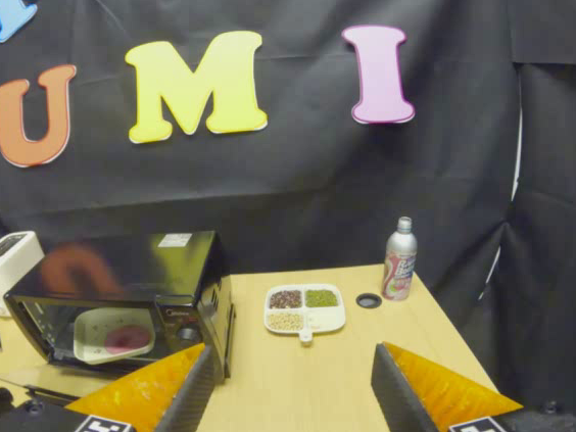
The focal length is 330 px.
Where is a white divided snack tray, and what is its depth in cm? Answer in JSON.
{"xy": [325, 316], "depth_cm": 60.1}
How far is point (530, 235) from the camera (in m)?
0.75
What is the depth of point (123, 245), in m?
0.54
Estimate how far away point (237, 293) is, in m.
0.71
